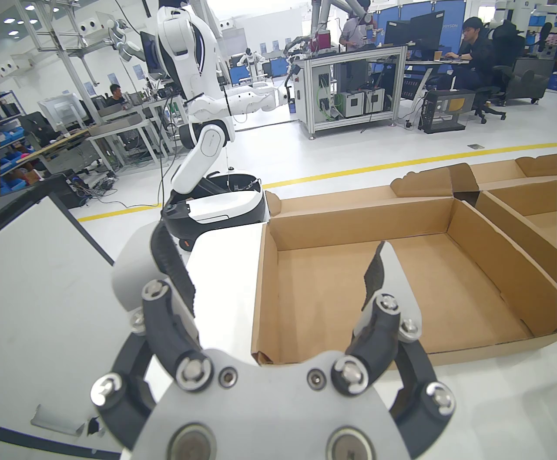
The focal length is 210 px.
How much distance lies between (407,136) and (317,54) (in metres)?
1.458

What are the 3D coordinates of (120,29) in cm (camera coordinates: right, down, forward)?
(-187.6, -251.5, 231.5)

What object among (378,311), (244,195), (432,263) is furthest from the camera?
(244,195)

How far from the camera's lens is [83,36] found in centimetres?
260.6

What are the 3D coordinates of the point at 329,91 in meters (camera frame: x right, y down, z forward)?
(0.735, -1.797, 2.586)

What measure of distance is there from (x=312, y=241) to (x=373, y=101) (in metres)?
3.073

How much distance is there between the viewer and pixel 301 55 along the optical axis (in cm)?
250.7

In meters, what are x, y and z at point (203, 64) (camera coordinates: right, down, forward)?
(-0.323, -0.791, 0.941)

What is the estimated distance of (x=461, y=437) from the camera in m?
0.163

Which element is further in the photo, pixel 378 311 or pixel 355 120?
pixel 355 120

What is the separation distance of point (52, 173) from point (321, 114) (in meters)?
3.516

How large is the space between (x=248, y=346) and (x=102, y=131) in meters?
3.807

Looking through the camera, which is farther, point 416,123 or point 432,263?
point 416,123

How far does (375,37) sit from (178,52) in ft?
9.698

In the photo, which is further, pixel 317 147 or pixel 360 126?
pixel 360 126

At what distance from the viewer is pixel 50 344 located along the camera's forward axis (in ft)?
1.124

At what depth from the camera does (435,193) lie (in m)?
0.354

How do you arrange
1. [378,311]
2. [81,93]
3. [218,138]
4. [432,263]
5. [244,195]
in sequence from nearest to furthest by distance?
[378,311], [432,263], [218,138], [244,195], [81,93]

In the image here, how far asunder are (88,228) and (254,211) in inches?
75.09

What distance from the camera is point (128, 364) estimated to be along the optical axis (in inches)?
2.75

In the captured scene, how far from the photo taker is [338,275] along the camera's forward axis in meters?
0.322

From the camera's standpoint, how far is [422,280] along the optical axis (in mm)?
291

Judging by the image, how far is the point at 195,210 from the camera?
1310mm
